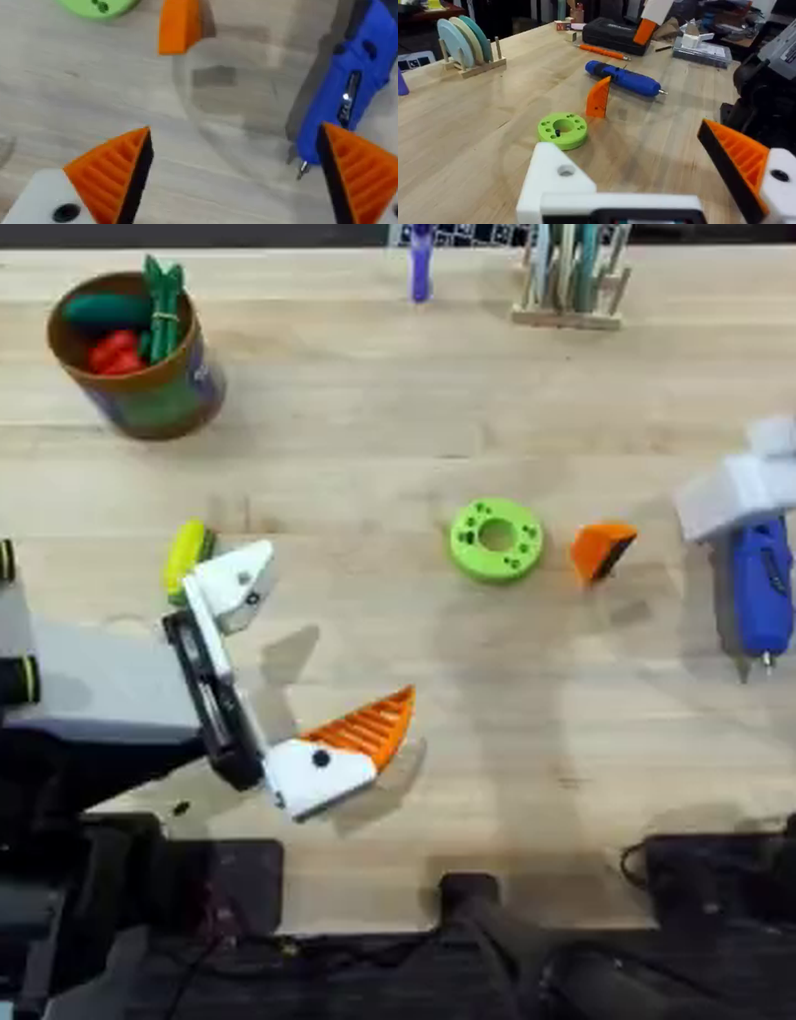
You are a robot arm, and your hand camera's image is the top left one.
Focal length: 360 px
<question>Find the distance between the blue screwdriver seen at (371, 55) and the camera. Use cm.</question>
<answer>The camera is 28.7 cm from the blue screwdriver seen at (371, 55).</answer>
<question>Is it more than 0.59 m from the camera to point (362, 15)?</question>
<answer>No.</answer>
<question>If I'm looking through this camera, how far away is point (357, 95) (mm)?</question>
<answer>Somewhere near 295 mm.</answer>
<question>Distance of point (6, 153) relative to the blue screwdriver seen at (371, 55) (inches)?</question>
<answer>It's about 15.3 in.</answer>
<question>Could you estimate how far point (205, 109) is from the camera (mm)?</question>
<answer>367 mm or so.</answer>
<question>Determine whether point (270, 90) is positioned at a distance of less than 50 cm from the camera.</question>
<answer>Yes.</answer>
